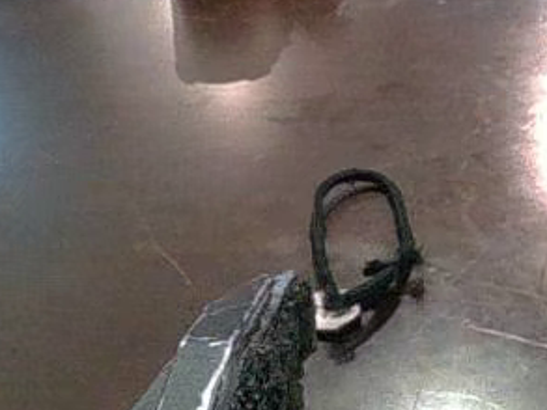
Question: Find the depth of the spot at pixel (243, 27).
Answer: 0.509 metres

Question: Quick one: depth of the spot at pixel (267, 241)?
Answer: 0.314 metres

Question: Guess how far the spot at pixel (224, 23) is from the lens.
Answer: 0.520 metres

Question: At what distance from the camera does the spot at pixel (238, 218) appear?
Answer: 0.331 metres

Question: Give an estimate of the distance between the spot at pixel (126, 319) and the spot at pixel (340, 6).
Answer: 0.291 metres

